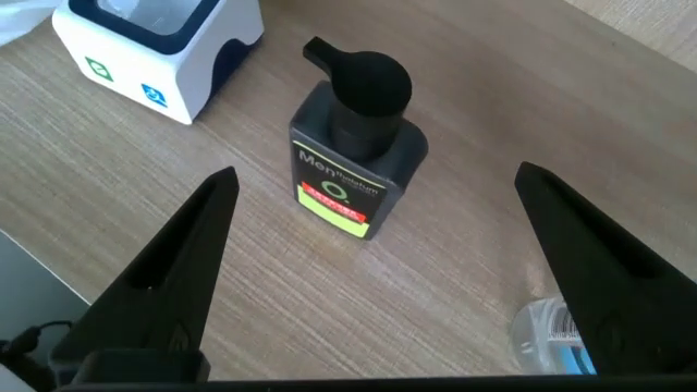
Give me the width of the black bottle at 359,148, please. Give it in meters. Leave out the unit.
0.071

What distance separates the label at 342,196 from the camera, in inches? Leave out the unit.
8.1

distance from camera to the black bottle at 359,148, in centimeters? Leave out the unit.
16.6

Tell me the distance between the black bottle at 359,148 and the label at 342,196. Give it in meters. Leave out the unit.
0.046

